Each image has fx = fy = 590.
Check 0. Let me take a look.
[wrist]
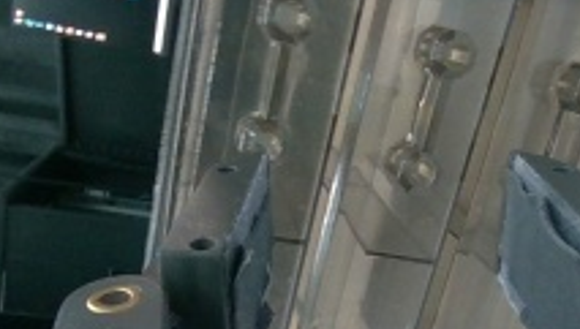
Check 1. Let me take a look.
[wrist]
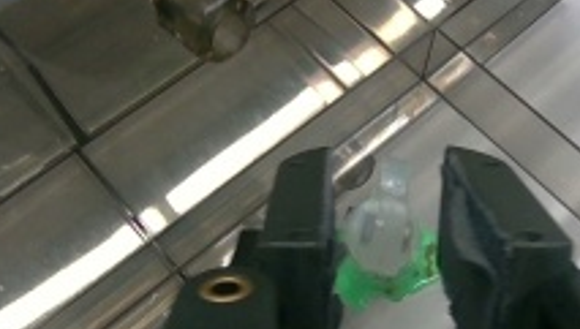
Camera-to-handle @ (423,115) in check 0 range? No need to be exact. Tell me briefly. The handle @ (423,115) in check 0 sits 13 cm from the camera.
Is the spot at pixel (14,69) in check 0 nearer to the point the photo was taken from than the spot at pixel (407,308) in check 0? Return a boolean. false
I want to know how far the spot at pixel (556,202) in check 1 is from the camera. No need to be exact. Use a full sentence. The distance between the camera and the spot at pixel (556,202) in check 1 comes out to 16 cm.
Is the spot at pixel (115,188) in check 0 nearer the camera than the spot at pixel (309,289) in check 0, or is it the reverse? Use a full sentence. Weighing the spot at pixel (115,188) in check 0 against the spot at pixel (309,289) in check 0 for camera distance, the nearer is the spot at pixel (309,289) in check 0.
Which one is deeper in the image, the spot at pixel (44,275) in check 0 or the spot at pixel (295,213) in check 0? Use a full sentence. Of the two, the spot at pixel (295,213) in check 0 and the spot at pixel (44,275) in check 0, the farther is the spot at pixel (44,275) in check 0.
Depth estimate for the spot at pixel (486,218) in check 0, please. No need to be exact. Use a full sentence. Along the camera's viewing axis, the spot at pixel (486,218) in check 0 is 14 cm out.
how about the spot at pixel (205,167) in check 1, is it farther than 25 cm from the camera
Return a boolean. false
